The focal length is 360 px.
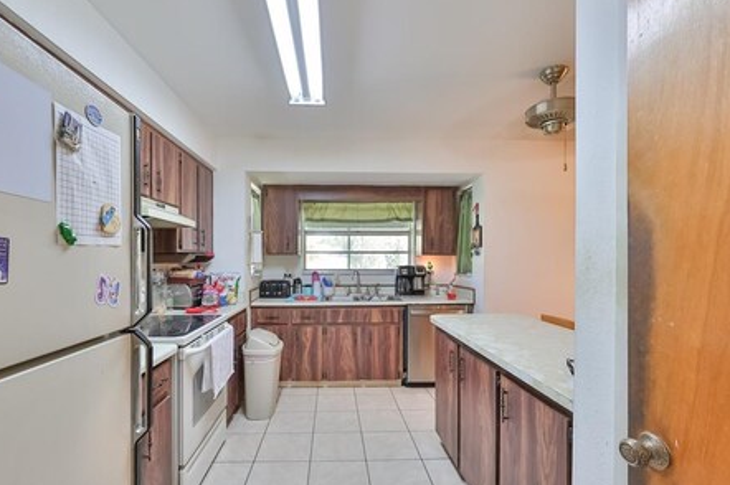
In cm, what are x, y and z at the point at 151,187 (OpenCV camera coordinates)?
(-137, -34, 225)

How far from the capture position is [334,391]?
3.46 metres

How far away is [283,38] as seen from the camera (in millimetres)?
1841

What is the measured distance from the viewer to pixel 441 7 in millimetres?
1778

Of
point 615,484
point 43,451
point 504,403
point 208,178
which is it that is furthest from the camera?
point 208,178

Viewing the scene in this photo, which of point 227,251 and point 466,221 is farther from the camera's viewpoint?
point 466,221

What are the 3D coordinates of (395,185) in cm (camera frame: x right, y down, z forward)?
(32, -62, 418)

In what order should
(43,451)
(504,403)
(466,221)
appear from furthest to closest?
(466,221) → (504,403) → (43,451)

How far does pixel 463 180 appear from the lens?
13.1 feet

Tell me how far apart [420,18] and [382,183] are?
232 cm

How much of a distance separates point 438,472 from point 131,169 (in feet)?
7.36

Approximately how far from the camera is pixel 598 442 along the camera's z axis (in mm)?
911

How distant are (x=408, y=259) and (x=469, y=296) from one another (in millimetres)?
907

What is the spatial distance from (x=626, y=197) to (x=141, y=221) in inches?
49.0

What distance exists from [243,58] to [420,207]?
8.75 feet

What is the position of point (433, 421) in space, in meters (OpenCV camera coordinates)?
(0.53, 1.45, 2.84)

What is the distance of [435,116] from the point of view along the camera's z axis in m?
3.06

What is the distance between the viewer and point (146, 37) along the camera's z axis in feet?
6.23

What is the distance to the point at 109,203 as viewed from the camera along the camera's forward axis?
864mm

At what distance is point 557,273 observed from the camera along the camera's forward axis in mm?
3808

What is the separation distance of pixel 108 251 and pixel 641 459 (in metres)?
1.26

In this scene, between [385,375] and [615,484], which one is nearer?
[615,484]

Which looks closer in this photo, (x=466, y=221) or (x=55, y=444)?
(x=55, y=444)
